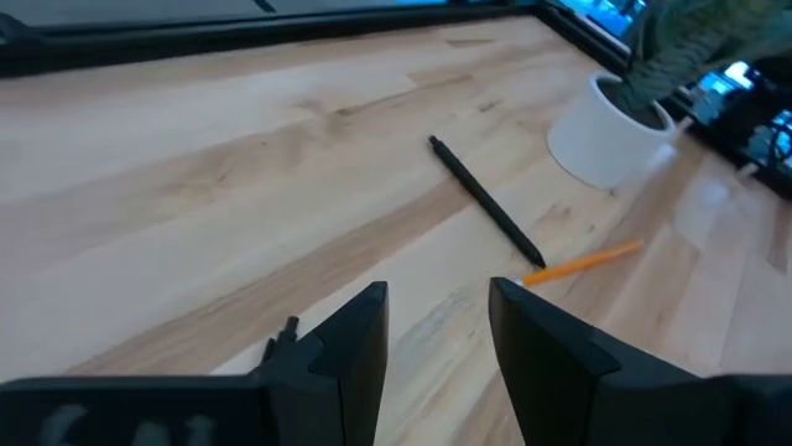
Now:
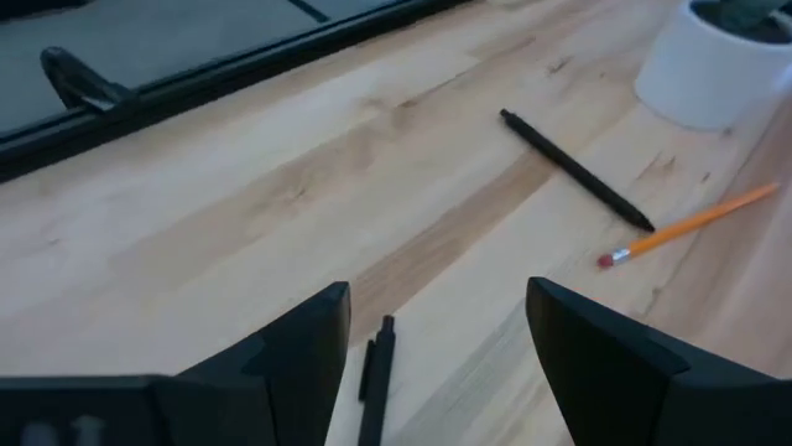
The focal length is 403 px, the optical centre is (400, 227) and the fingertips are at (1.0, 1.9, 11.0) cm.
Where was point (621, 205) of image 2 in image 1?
[522, 241]
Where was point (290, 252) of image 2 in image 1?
[200, 238]
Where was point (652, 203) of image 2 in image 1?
[547, 244]
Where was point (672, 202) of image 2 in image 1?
[563, 245]
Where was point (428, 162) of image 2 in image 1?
[356, 172]
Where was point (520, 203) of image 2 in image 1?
[435, 226]
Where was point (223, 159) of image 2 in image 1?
[137, 128]
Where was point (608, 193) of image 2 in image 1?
[513, 229]
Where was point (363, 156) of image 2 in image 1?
[292, 155]
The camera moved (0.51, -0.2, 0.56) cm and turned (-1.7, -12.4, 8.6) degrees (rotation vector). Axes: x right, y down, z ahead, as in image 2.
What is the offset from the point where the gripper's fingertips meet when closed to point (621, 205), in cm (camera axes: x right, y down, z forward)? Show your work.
Match in image 1: (522, 241)
Lens distortion: small
With the camera's turn undone = (522, 241) rotated by (1.7, 12.4, -8.6) degrees = (625, 203)
Parallax in x = 625 - 621 = 4 px, too small to triangulate
Depth by eye ~ 27.8 cm
Right of the camera ~ 15.5 cm
Down from the camera ~ -1.6 cm
Offset = (right, down, depth) - fingertips = (15.5, -1.6, 27.8) - (1.0, 1.9, 11.0) = (14.5, -3.5, 16.8) cm
Would the fingertips close on that exact spot? no
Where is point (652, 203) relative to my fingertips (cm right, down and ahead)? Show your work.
Match in image 1: (547, 244)
Lens distortion: small
With the camera's turn undone = (547, 244) rotated by (1.7, 12.4, -8.6) degrees = (656, 202)
Parallax in x = 656 - 652 = 4 px, too small to triangulate
Depth by eye ~ 29.1 cm
Right of the camera ~ 18.5 cm
Down from the camera ~ -1.7 cm
Offset = (right, down, depth) - fingertips = (18.5, -1.7, 29.1) - (1.0, 1.9, 11.0) = (17.5, -3.6, 18.1) cm
Would the fingertips close on that exact spot? no
